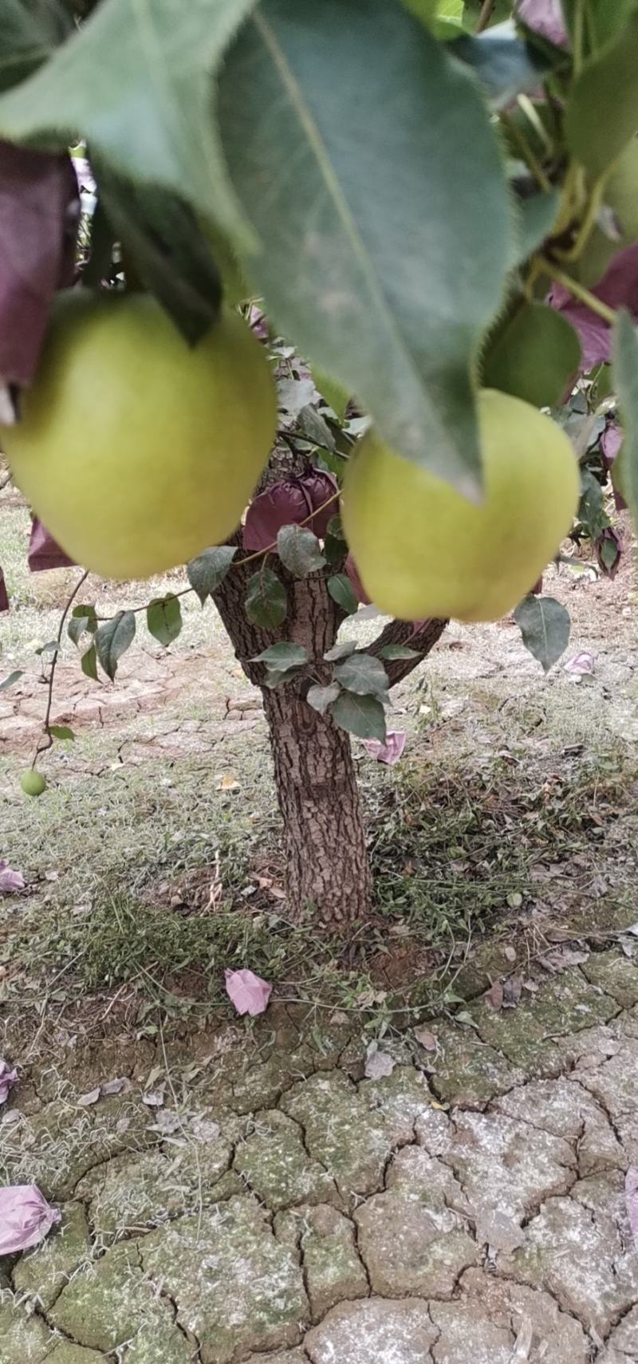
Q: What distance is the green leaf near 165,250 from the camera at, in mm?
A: 334 mm
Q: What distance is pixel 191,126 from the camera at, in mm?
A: 300 mm
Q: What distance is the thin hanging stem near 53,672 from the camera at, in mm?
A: 1226 mm
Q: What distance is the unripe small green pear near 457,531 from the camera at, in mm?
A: 356 mm
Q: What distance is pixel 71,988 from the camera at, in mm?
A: 1111 mm
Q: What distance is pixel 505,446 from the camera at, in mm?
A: 353 mm
